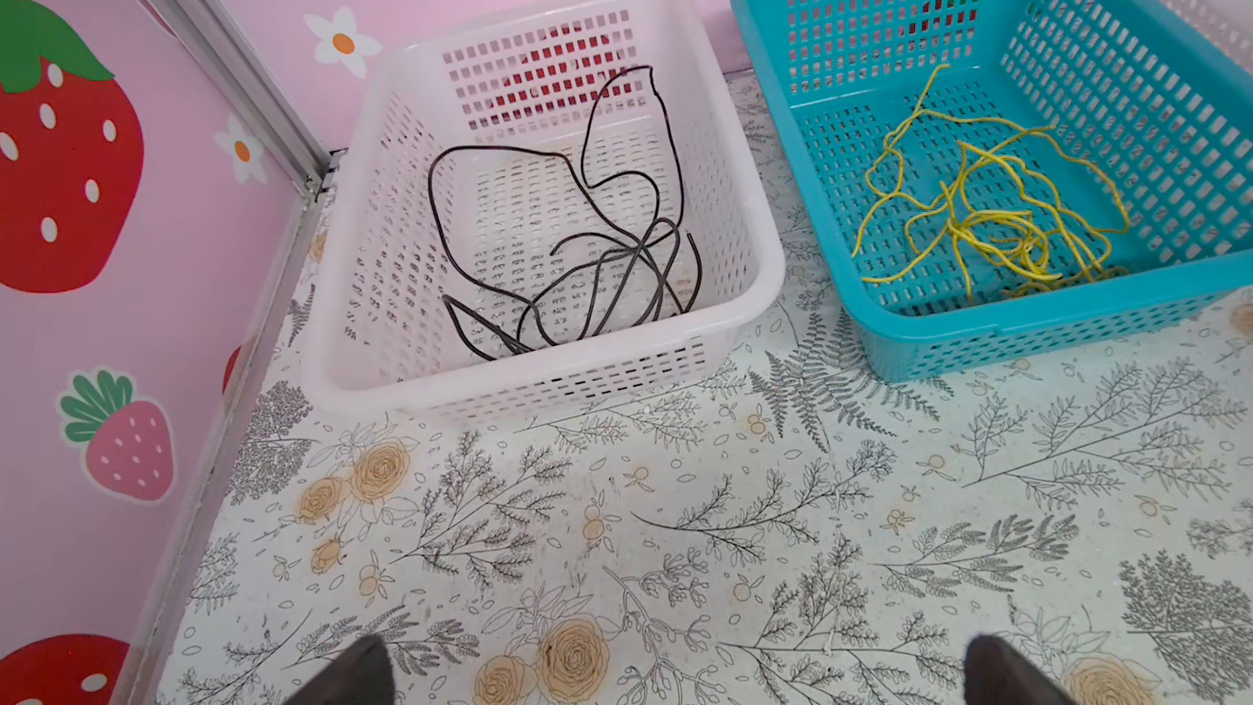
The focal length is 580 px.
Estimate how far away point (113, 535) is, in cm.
38.8
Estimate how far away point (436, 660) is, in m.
0.322
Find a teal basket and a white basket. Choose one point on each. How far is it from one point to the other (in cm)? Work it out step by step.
Teal basket: pixel (999, 0), depth ≈ 49.3 cm
White basket: pixel (500, 84), depth ≈ 52.1 cm
Gap across the image ≈ 43.5 cm
Depth gap = 52.1 − 49.3 = 2.8 cm
Straight-line distance = √(gap across the image² + depth gap²) = √(43.5² + 2.8²) = 43.6 cm
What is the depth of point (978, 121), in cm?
49.2
